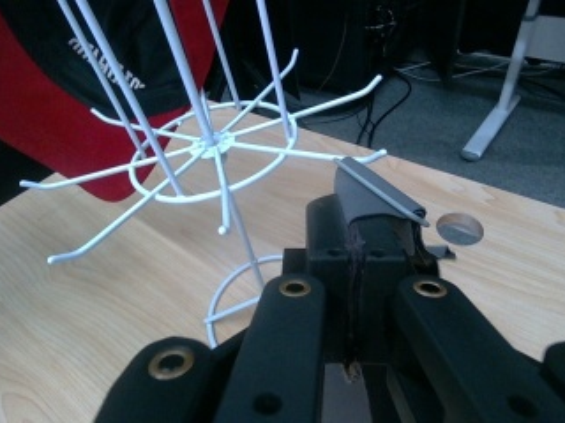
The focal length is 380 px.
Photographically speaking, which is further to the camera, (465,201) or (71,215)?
(71,215)

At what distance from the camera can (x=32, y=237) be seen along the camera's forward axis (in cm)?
50.1

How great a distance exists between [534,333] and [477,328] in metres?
0.33

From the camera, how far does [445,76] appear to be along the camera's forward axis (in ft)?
4.94

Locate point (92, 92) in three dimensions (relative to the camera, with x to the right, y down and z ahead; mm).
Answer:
(-158, -100, 327)

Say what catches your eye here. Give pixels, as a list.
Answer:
- dark cap (378, 198)

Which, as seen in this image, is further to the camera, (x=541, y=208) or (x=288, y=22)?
(x=288, y=22)

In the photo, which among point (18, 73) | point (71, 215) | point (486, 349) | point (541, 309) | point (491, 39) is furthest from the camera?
point (491, 39)

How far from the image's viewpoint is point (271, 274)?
0.41m

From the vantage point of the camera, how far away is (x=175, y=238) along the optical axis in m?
0.46

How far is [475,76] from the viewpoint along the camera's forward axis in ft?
5.89

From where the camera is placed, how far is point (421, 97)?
1731 mm

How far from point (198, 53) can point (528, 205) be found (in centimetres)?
38.8

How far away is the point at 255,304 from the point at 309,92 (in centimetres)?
157.5

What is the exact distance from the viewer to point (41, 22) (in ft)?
1.00

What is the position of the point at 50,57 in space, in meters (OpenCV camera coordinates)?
(-0.185, -0.124, 0.314)

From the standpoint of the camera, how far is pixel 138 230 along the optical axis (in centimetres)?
48.2

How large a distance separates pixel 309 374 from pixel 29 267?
513mm
